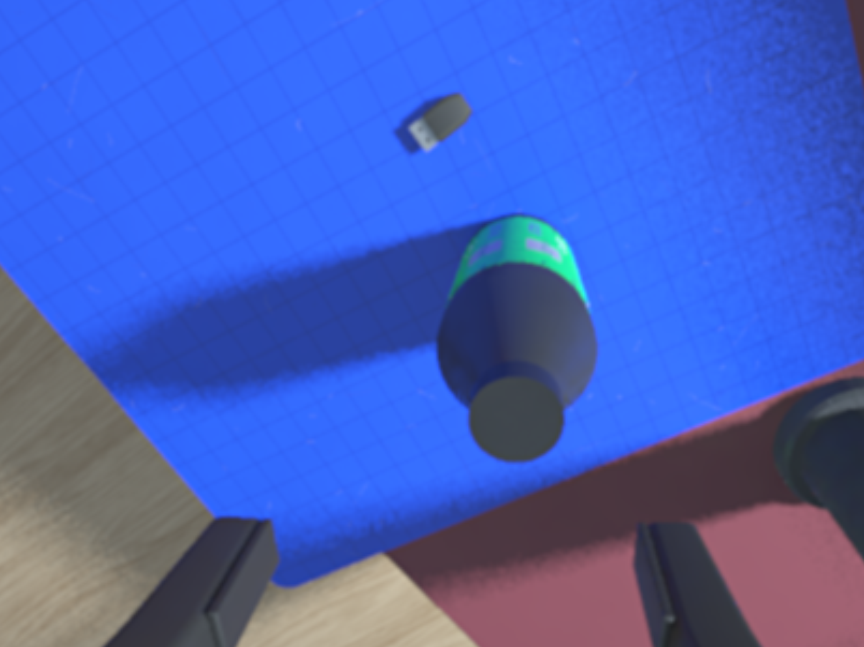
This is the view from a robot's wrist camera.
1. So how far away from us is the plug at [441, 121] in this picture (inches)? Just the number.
12.6
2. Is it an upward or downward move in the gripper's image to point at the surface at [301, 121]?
up
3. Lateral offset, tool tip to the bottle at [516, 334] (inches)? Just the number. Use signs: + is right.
0.4
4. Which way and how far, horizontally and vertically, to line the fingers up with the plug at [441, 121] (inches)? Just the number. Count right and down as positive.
-1.0, -2.4
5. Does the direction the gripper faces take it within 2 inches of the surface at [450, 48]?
no
